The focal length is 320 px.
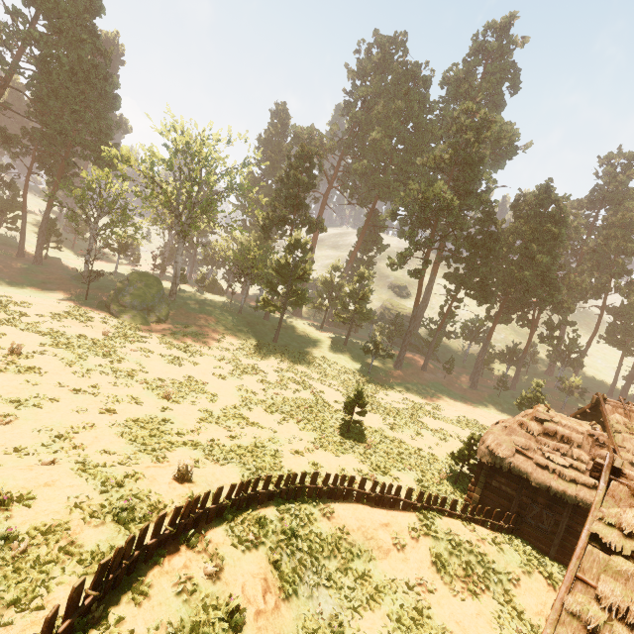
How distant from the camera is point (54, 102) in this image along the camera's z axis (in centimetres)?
3881

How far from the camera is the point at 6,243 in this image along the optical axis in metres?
46.5

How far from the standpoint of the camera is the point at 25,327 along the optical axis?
73.8ft

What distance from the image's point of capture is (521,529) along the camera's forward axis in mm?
16594

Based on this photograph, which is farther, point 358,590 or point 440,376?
point 440,376

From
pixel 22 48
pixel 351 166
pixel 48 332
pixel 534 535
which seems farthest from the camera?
pixel 351 166

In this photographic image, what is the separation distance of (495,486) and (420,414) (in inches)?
511

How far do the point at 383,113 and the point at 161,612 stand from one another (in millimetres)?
64752

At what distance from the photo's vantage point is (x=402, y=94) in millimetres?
52812

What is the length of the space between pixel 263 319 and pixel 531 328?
41227 millimetres

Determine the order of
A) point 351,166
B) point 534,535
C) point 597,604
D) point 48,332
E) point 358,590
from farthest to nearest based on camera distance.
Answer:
point 351,166 → point 48,332 → point 534,535 → point 358,590 → point 597,604

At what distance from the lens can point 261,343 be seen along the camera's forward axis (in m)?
38.7

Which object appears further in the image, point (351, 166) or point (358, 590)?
point (351, 166)

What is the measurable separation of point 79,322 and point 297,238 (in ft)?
75.8

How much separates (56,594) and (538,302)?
54756 mm

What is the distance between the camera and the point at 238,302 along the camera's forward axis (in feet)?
180

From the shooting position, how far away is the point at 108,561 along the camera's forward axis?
6820mm

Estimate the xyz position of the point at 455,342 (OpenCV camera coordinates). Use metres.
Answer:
(30.35, 5.55, 69.62)

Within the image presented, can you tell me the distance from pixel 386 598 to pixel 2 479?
525 inches

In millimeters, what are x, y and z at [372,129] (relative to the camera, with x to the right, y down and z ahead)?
(10268, -34439, 58156)

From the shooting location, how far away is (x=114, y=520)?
359 inches

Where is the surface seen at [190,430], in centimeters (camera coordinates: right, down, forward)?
(-672, 604, 1688)
